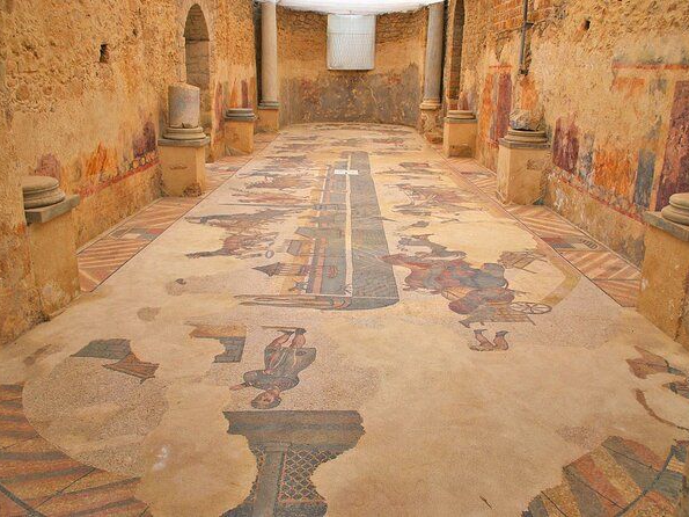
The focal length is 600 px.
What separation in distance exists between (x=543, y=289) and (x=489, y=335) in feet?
3.25

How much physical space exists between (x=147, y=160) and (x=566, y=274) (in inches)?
184

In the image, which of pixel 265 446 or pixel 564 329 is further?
pixel 564 329

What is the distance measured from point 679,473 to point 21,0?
4.83 meters

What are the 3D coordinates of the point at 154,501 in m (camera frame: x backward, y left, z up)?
(-2.09, 0.66, -0.84)

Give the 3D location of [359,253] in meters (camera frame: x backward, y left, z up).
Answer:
(-5.04, -0.13, 0.04)

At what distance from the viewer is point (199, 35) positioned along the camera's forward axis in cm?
959

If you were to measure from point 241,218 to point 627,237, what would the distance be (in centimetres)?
363

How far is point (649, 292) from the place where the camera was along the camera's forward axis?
3733mm

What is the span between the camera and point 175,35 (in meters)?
7.72

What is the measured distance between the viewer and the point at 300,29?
59.0 feet

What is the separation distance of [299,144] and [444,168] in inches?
162

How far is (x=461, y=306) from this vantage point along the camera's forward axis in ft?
12.8

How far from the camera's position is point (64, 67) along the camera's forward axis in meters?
4.86

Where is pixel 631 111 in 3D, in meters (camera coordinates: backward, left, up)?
(-5.12, -2.44, 1.25)

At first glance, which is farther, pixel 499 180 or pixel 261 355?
pixel 499 180

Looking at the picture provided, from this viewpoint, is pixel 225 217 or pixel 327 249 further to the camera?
pixel 225 217

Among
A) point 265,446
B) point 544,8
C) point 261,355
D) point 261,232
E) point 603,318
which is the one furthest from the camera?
point 544,8

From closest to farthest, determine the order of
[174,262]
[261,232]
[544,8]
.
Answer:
[174,262] < [261,232] < [544,8]

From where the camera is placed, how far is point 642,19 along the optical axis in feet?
16.1

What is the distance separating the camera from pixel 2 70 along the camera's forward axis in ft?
10.3

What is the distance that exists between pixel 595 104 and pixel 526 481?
464 centimetres

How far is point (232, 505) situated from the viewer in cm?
207
